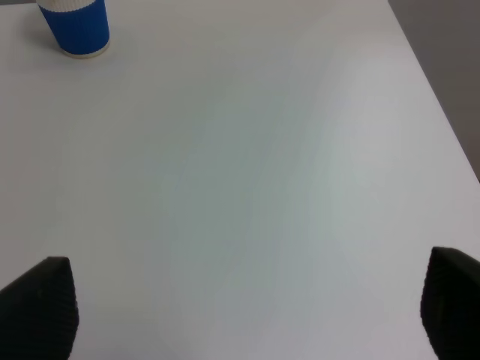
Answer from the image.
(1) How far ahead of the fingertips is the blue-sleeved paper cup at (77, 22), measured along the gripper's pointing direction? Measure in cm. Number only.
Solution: 39.2
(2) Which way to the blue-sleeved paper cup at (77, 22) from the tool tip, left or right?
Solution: left
